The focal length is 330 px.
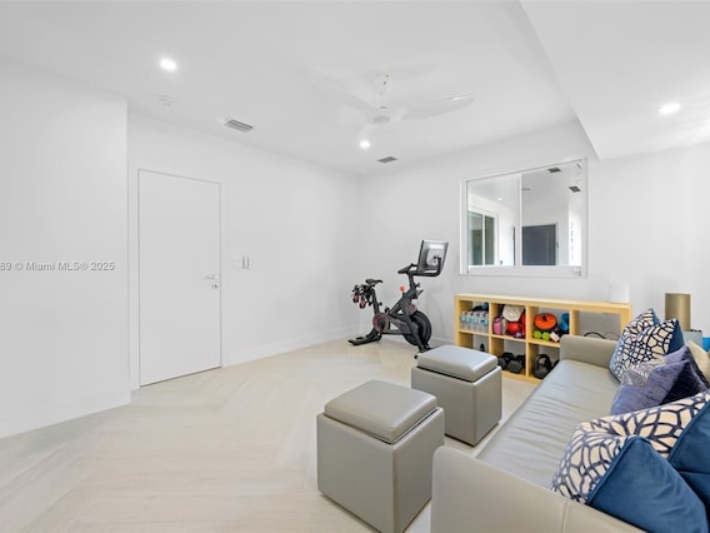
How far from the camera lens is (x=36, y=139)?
2.53 m

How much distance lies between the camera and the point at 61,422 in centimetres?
259

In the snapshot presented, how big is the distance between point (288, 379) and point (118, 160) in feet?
8.48

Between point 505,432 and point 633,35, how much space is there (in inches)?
78.5

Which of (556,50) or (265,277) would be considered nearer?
(556,50)

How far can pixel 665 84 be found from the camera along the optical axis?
2013 mm

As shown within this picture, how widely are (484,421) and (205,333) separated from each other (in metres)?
2.99

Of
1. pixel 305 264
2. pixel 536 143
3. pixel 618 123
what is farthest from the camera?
pixel 305 264

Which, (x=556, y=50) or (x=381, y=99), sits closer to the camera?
(x=556, y=50)

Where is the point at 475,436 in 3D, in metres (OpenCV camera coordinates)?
(0.80, 1.12, 2.20)

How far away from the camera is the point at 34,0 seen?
74.4 inches

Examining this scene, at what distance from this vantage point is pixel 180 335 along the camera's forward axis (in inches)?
141

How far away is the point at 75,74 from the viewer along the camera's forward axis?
260cm

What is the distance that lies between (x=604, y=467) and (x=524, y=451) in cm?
67

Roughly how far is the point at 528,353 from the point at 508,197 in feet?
6.47

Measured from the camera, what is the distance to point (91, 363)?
278 centimetres

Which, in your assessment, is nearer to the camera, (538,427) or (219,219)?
(538,427)

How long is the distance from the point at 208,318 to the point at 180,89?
2.32 metres

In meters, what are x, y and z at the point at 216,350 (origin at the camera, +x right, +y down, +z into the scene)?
(-1.61, 0.98, 3.86)

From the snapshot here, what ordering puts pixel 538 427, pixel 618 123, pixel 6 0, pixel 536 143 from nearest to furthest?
pixel 538 427, pixel 6 0, pixel 618 123, pixel 536 143

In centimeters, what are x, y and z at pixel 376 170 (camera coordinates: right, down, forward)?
(35, -154, 533)

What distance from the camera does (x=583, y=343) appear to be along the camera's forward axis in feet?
8.31

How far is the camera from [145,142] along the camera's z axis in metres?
3.32
